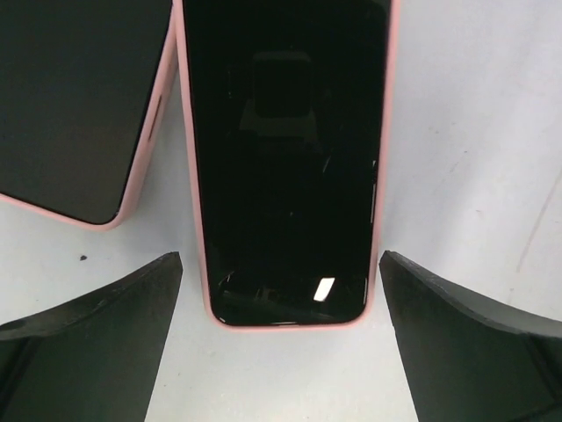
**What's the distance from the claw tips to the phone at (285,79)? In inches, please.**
2.8

